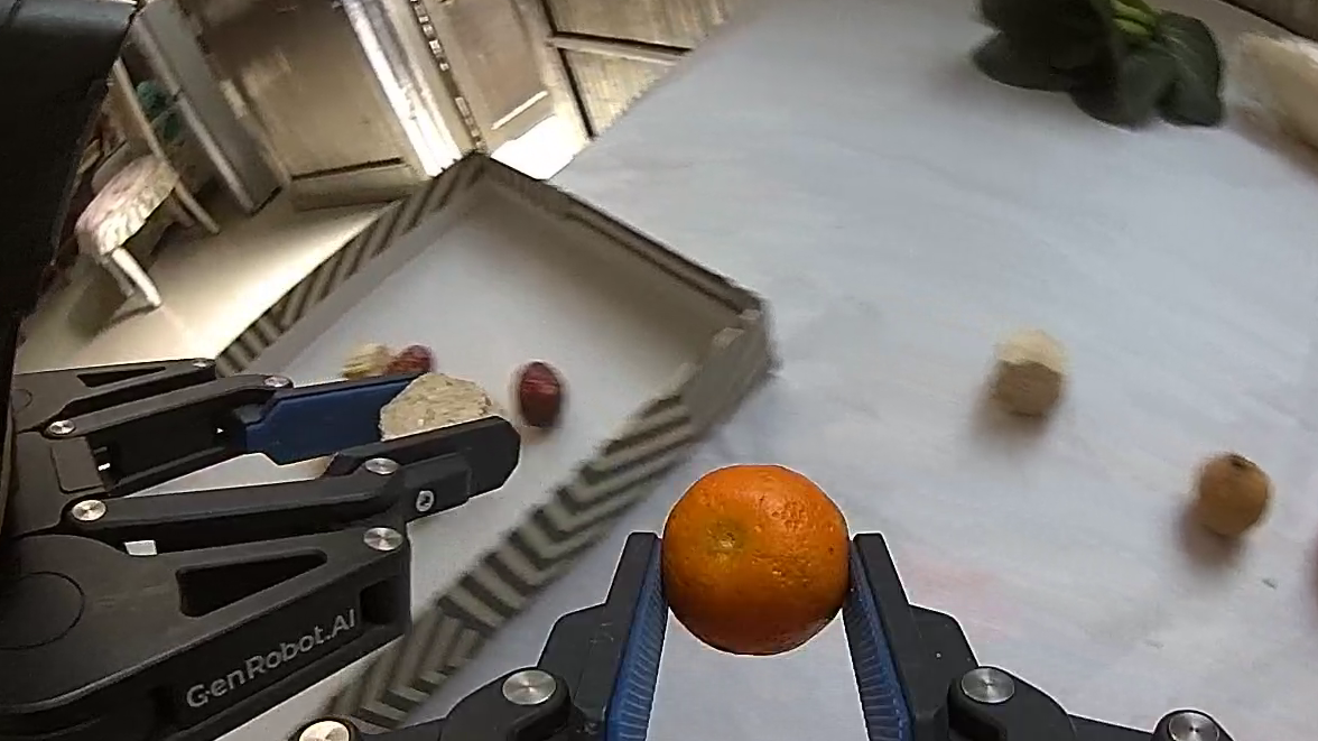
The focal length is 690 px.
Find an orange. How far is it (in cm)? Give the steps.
Location: (751, 543)
Endpoints: (755, 465), (755, 654)
Size in the image = 654 − 465 = 189 px
True size ≈ 3.2 cm
Distance = focal length × true size / size in the image = 690 × 3.2 / 189 = 11.7 cm
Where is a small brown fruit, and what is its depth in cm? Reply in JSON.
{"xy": [1231, 487], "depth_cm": 17.4}
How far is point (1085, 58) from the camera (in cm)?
34.0
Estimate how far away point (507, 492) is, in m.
0.245
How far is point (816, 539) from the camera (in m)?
0.109
